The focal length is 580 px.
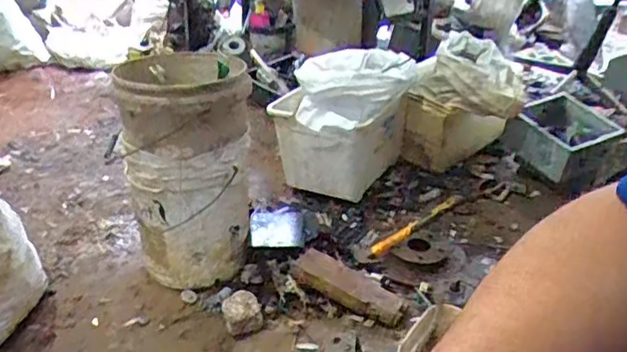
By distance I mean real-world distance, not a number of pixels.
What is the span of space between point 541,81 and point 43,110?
2.136 m

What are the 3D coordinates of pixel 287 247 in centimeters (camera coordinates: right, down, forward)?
(-6.1, 17.1, 138.2)

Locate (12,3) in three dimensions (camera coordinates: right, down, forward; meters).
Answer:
(-1.285, -0.737, 2.477)

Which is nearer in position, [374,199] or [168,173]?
[168,173]

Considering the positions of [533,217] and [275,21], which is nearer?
[533,217]

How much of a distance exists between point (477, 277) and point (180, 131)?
2.639 feet

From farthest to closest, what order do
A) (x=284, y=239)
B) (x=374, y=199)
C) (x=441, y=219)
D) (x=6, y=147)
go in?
(x=6, y=147) > (x=374, y=199) > (x=441, y=219) > (x=284, y=239)

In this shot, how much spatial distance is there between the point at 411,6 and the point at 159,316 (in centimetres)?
117.9

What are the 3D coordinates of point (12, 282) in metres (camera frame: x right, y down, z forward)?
(-0.609, 0.214, 1.170)

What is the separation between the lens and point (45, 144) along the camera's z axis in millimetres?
1952

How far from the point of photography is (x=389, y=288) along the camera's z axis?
1.353 m

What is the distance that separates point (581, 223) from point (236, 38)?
79.65 inches

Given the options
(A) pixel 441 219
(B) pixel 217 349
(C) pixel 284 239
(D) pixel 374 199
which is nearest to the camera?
(B) pixel 217 349

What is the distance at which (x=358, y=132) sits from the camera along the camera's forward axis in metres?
1.592

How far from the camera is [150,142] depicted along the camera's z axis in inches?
46.32

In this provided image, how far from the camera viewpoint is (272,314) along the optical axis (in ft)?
4.309

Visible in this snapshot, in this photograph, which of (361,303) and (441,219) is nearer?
(361,303)

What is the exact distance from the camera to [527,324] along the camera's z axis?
31.4 centimetres

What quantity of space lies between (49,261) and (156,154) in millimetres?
518

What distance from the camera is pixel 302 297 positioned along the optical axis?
1.308m

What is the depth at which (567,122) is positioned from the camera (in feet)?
6.820

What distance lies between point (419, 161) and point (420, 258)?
440 millimetres

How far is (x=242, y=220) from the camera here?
1.367m
